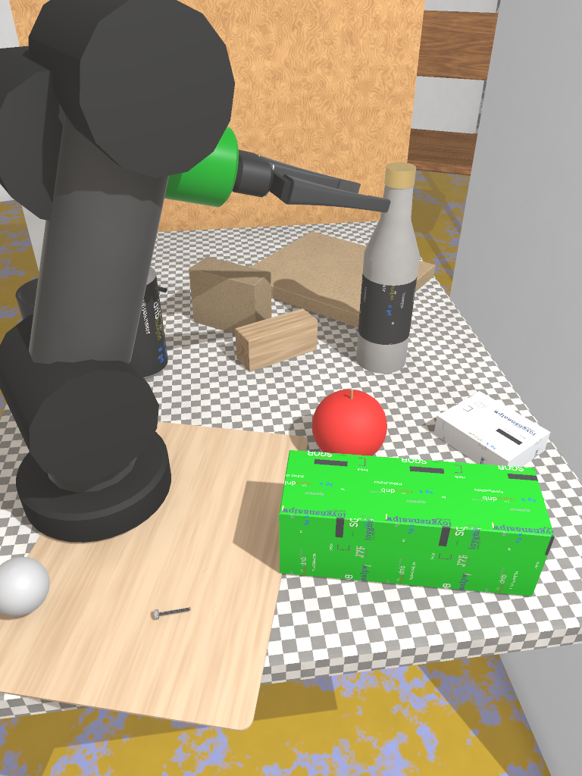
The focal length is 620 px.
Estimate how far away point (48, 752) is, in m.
1.012
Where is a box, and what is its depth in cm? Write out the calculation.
Position in the image: (229, 294)
Opposite edges: (191, 288), (270, 307)
Span in pixels = √((270 − 191)² + (307 − 288)²) = 81 px
Physical span ≈ 10.5 cm
Distance = focal length × physical span ÷ span in pixels = 620 × 10.5 ÷ 81 = 80.4 cm
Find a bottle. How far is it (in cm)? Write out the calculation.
Position in the image: (389, 278)
Opposite edges: (382, 373), (399, 162)
Span in pixels = √((399 − 382)² + (373 − 162)²) = 212 px
Physical span ≈ 23.5 cm
Distance = focal length × physical span ÷ span in pixels = 620 × 23.5 ÷ 212 = 68.7 cm
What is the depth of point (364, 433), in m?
0.571
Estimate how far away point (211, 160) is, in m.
0.479
